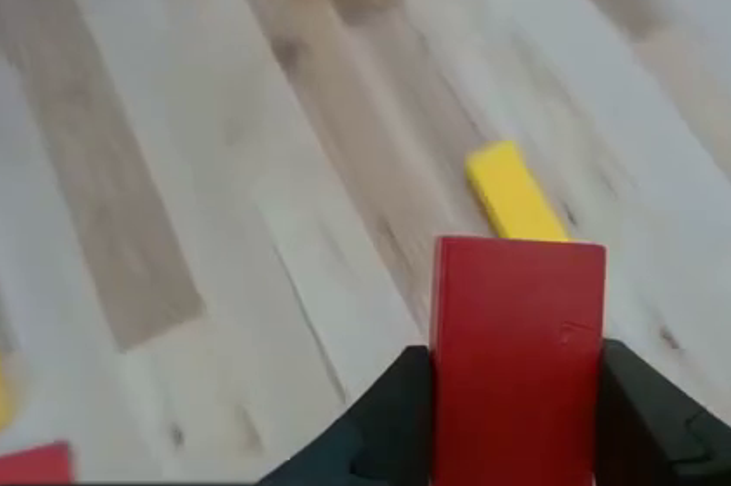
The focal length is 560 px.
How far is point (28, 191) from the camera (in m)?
0.307
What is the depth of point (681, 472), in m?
0.061
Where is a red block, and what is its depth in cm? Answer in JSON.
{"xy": [514, 401], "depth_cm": 9.2}
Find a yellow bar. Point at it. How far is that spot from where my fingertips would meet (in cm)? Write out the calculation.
Where the fingertips would meet: at (491, 374), depth ~ 10.9 cm
Yellow bar: at (514, 195), depth ~ 27.2 cm
Ahead = object depth - fingertip depth = 27.2 - 10.9 = 16.3 cm
Right of the fingertips ~ 2.7 cm
Down from the fingertips ~ -5.9 cm
Total distance = sqrt(ahead**2 + right**2 + down**2) = sqrt(16.3**2 + 2.7**2 + (-5.9)**2) = 17.5 cm
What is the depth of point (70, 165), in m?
0.310
